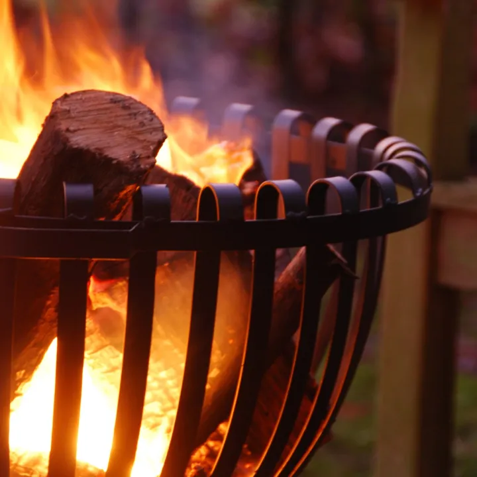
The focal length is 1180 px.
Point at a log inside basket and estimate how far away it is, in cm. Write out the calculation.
Position in the image: (77, 156)
Endpoints: (13, 384), (114, 93)
Apparent size = √((114 - 13)² + (384 - 93)²) = 308 px
Actual size ≈ 26.0 cm
Depth = focal length × actual size / apparent size = 1180 × 26.0 / 308 = 99.6 cm
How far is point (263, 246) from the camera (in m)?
0.95
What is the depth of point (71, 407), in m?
0.95
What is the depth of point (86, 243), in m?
0.91
